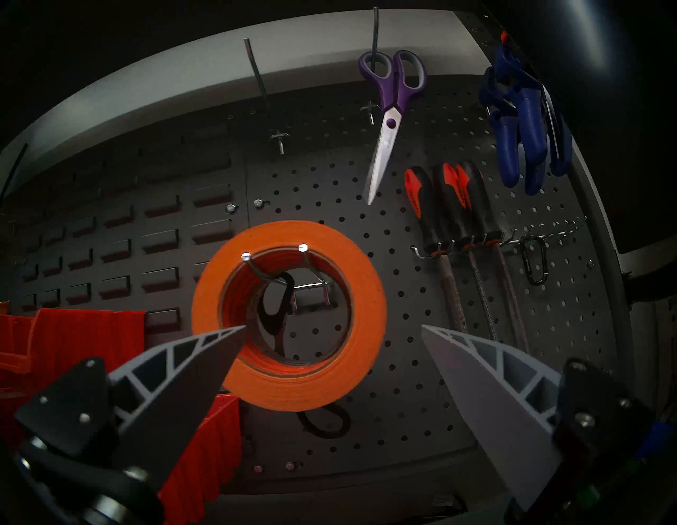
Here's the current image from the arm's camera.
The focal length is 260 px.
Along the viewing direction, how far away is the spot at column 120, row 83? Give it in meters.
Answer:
I'd estimate 0.538 m.
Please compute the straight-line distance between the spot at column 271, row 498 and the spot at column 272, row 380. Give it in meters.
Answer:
About 0.227 m, straight-line.
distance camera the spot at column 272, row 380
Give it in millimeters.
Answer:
Approximately 137 mm.
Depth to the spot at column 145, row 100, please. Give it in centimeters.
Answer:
Looks like 51.5 cm.
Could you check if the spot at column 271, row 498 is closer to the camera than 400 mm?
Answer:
Yes.
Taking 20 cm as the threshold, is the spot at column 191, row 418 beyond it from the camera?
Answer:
No.
